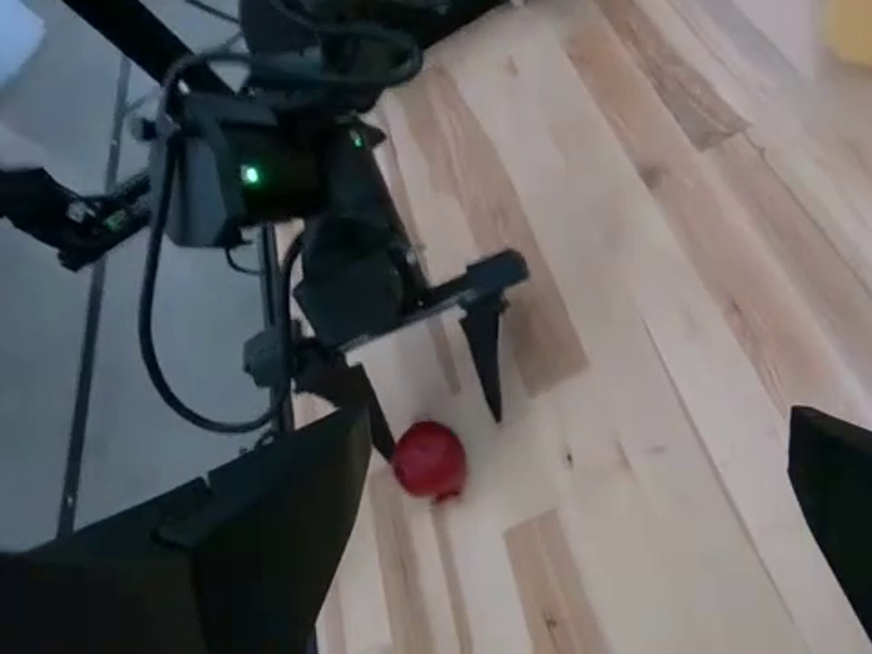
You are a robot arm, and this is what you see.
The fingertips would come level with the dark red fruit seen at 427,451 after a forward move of 21.8 cm.
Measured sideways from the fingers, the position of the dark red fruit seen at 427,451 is 7.0 cm to the left.
